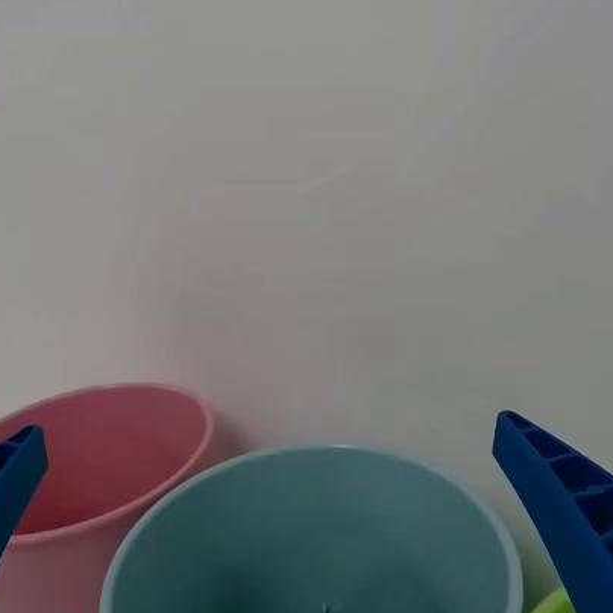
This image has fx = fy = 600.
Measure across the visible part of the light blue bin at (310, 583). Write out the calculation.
Physical size ≈ 15.9 cm
Opposite edges: (102, 597), (522, 597)
Apparent size = 522 - 102 = 420 px
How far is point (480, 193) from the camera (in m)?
0.256
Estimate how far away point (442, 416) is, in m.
0.300
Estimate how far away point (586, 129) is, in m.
0.224
